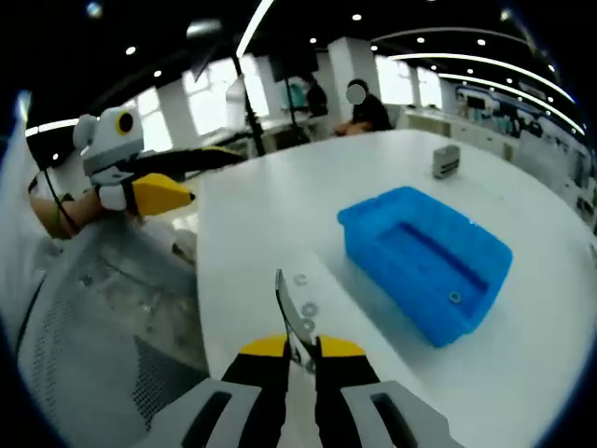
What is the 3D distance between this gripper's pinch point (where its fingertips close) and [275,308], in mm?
68

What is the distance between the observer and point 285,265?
0.231 metres

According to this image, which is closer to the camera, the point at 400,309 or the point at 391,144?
the point at 400,309

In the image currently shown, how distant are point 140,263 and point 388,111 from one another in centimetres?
241.2

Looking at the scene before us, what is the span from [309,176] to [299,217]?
0.170m

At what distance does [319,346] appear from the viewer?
0.286 feet

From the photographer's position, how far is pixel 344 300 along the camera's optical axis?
0.595 feet

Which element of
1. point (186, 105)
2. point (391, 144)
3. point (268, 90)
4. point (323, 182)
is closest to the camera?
point (323, 182)

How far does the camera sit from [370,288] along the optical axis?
186 millimetres

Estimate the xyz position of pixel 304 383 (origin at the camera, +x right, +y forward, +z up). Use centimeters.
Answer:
(0.2, 12.4, -11.3)

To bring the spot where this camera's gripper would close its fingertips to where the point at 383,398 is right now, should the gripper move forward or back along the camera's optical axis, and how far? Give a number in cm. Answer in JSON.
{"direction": "back", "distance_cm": 8.0}

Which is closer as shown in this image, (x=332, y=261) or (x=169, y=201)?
(x=169, y=201)

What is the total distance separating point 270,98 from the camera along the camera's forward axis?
3238mm

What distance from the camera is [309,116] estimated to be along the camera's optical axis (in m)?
1.974

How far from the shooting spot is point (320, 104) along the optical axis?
192.5 centimetres

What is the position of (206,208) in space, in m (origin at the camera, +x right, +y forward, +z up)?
(-0.214, 0.405, 0.067)

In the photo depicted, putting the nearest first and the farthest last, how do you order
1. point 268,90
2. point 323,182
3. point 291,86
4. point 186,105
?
point 323,182 < point 291,86 < point 186,105 < point 268,90

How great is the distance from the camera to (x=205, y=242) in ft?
0.980

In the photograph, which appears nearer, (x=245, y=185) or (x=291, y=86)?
(x=245, y=185)

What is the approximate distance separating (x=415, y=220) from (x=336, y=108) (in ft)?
14.403

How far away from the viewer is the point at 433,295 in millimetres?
110

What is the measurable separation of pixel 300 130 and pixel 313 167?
5.990ft

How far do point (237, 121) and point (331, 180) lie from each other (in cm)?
56.4

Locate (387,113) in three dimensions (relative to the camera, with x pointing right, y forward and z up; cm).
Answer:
(92.7, 166.5, 134.4)

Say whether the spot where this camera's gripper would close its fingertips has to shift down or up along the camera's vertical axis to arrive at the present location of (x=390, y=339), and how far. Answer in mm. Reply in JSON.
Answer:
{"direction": "down", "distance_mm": 25}

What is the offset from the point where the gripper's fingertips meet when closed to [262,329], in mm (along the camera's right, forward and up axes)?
(-40, 43, -23)

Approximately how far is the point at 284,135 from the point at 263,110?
1.686 meters
